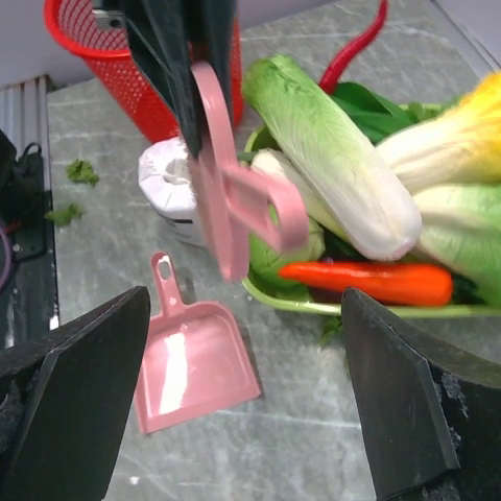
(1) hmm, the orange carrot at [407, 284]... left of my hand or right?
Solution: right
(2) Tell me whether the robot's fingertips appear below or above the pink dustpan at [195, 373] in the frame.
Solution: above
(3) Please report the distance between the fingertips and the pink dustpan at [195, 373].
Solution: 0.380 m
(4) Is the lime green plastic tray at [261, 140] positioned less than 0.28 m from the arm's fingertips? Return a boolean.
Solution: false
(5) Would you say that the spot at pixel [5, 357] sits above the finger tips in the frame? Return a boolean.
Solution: false
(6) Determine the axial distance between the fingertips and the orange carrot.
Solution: 0.154 m
